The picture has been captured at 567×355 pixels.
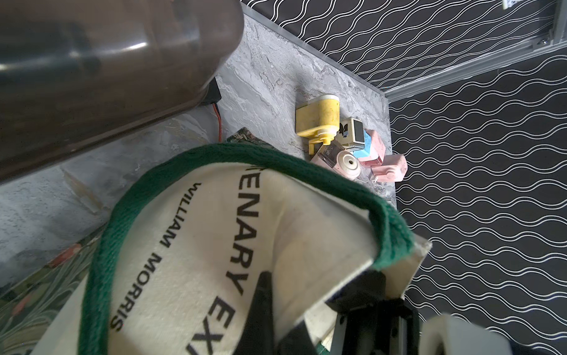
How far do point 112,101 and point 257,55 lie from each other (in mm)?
339

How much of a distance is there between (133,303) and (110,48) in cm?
11.5

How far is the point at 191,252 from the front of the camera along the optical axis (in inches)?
4.64

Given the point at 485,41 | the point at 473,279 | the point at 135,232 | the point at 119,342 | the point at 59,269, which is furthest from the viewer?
the point at 473,279

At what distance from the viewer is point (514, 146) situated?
57.4 cm

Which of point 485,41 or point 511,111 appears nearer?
point 485,41

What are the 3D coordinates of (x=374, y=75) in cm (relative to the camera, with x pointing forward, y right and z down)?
(66.3, 28.9, -30.7)

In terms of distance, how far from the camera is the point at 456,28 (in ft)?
1.597

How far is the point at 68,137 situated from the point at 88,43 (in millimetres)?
58

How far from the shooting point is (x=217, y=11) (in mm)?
90

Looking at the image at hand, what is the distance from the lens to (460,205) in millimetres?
654

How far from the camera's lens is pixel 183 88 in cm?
11.7

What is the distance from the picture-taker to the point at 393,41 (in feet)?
1.716

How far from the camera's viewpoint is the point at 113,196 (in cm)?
22.4

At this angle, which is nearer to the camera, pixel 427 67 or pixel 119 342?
pixel 119 342

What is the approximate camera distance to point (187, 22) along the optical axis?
0.267 feet

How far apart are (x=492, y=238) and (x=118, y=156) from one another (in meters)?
0.875

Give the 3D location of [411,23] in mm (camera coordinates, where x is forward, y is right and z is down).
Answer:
(466, 289, -327)

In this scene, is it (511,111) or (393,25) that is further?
(511,111)

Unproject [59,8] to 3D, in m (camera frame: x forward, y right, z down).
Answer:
(0.060, -0.069, -0.048)

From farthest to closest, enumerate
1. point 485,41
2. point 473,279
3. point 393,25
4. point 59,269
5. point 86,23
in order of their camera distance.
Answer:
1. point 473,279
2. point 485,41
3. point 393,25
4. point 59,269
5. point 86,23

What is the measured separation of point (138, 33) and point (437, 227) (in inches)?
33.89

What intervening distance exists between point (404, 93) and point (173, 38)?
2.859ft
